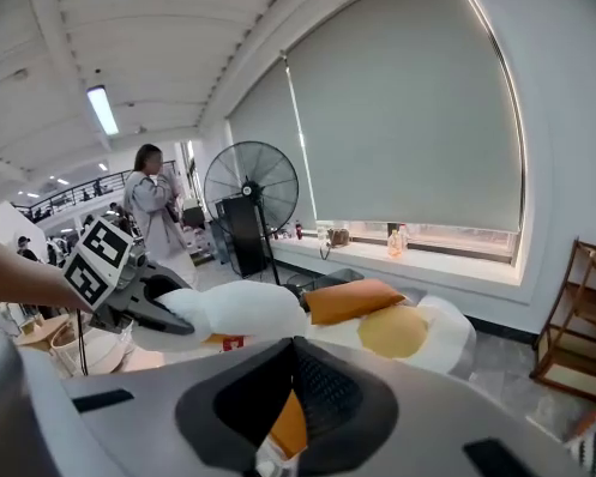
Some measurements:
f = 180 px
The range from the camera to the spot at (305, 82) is 1.45m.
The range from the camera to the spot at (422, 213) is 1.10m.
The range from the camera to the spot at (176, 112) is 2.49m.
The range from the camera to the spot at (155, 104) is 2.01m.
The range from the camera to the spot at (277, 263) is 2.52m.
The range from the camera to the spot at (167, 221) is 1.22m.
